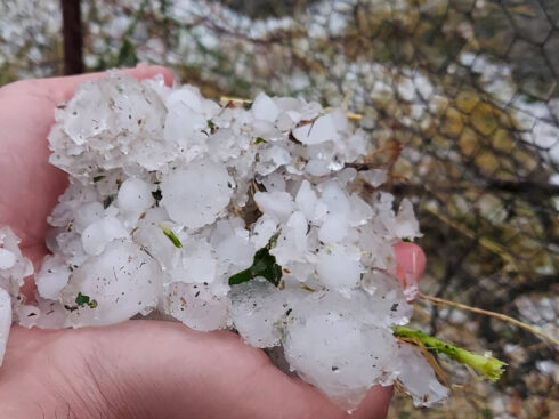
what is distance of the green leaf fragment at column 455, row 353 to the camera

Roughly 32.3 cm from the viewpoint.

